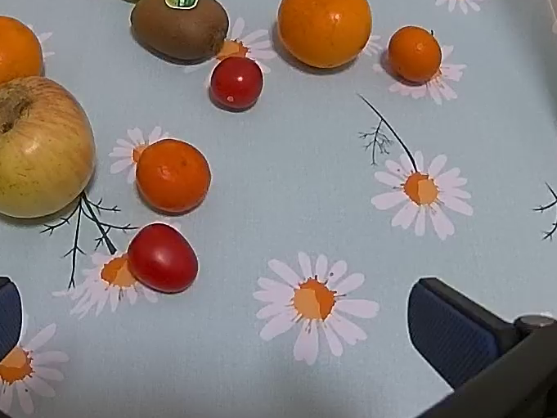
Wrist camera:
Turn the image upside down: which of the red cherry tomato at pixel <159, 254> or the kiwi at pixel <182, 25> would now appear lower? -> The kiwi.
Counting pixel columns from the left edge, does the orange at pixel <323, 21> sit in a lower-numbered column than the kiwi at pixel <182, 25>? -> No.
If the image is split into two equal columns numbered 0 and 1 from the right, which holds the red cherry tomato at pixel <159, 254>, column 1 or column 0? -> Column 1.
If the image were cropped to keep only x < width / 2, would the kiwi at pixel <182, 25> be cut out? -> No.
